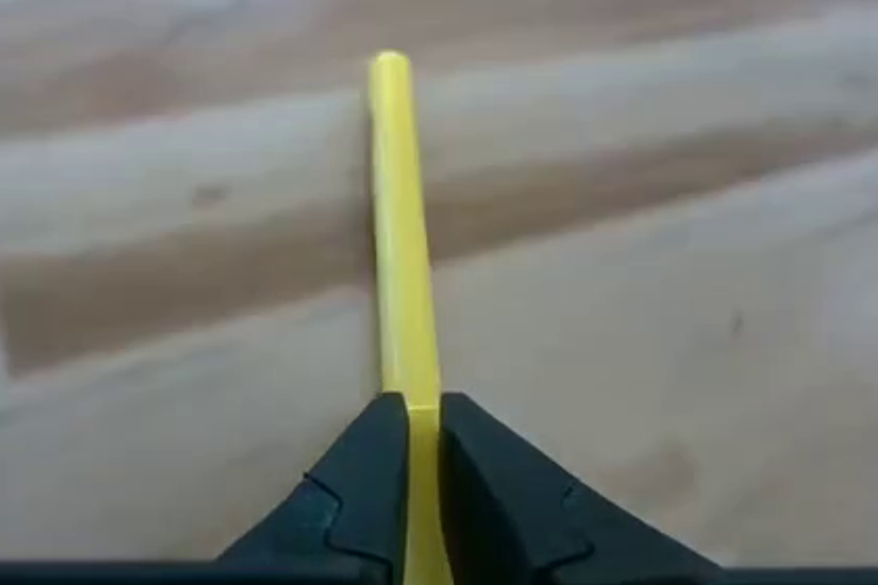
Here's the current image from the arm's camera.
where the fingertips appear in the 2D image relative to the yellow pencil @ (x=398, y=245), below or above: below
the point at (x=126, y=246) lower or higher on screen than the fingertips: higher
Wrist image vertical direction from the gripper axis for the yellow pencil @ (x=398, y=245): up
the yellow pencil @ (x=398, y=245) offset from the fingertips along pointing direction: 1.9cm
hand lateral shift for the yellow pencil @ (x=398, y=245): left: 0.4cm
